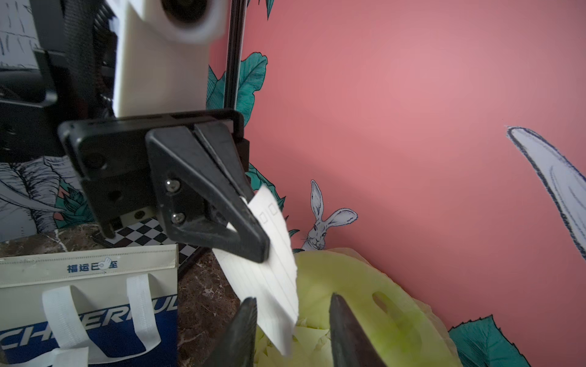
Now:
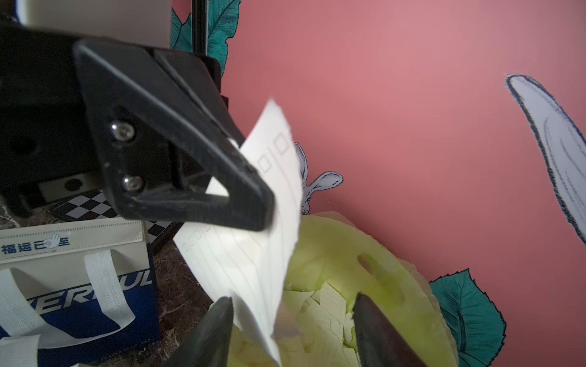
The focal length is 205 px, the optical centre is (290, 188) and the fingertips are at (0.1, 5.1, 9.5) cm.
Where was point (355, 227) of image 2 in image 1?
[368, 265]
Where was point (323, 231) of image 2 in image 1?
[336, 266]
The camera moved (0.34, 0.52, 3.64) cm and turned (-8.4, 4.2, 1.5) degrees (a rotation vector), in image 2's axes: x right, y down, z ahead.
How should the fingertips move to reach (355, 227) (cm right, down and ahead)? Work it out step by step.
Same point in image 1: (368, 265)
Lens distortion: small
Without the rotation = (368, 265) rotated by (8.4, -4.2, -1.5) degrees = (350, 229)
Disparity in x = 350 − 355 = -5 px, too small to triangulate
Depth by eye ≈ 33.5 cm
Right of the camera ≈ 10.6 cm
Down from the camera ≈ 6.0 cm
Offset = (right, down, depth) − fingertips = (10.6, 6.0, 33.5) − (0.1, 5.1, 9.5) = (10.5, 0.9, 24.0) cm
Is that point where the fingertips would close? no
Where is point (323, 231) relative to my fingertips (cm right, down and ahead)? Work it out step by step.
Same point in image 1: (336, 266)
Lens distortion: small
Without the rotation = (336, 266) rotated by (8.4, -4.2, -1.5) degrees = (320, 231)
Disparity in x = 320 − 323 = -3 px, too small to triangulate
Depth by eye ≈ 34.6 cm
Right of the camera ≈ 5.6 cm
Down from the camera ≈ 6.7 cm
Offset = (right, down, depth) − fingertips = (5.6, 6.7, 34.6) − (0.1, 5.1, 9.5) = (5.5, 1.6, 25.1) cm
Is that point where the fingertips would close? no
